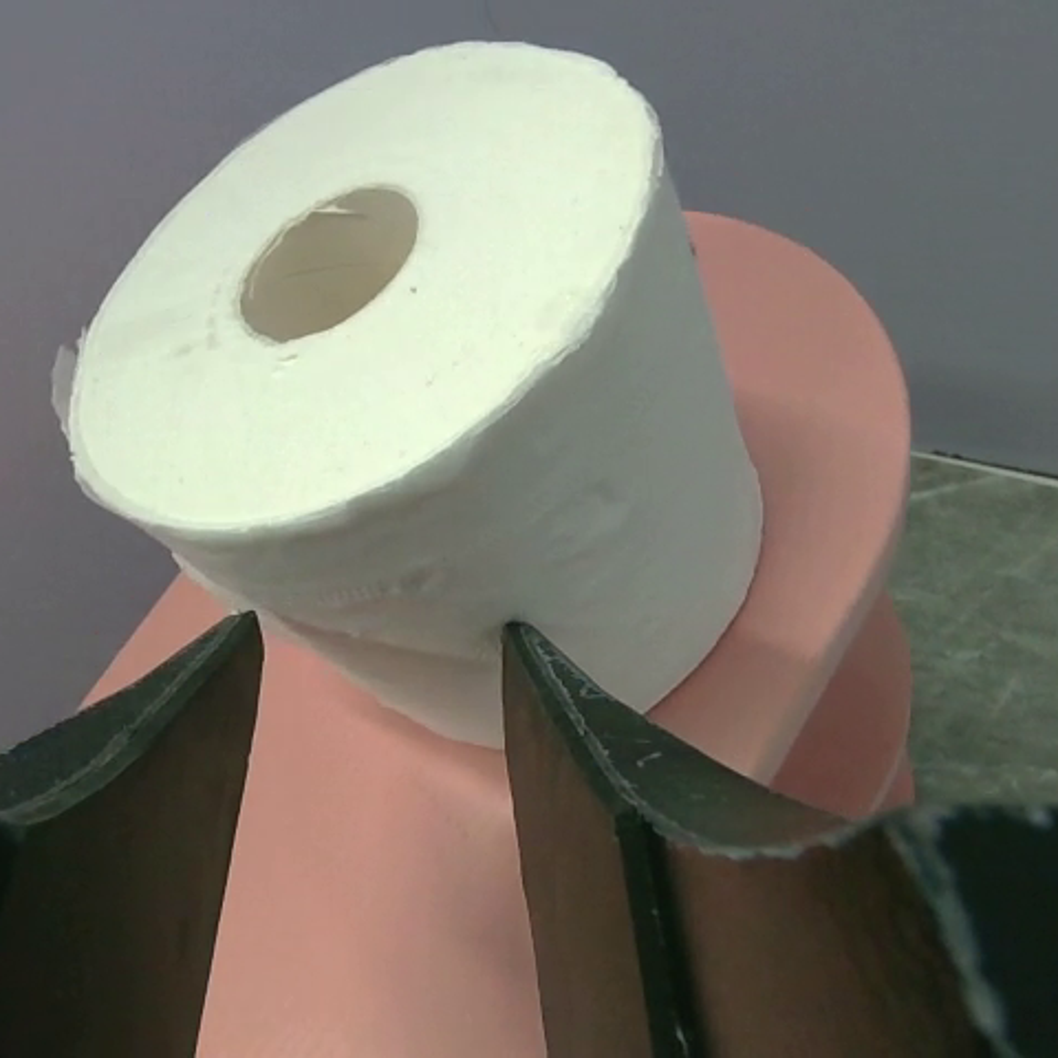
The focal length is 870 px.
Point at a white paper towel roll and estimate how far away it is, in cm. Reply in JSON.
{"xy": [400, 380], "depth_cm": 12.1}
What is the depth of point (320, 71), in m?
0.349
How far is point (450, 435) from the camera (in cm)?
11.2
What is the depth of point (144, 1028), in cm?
8.8
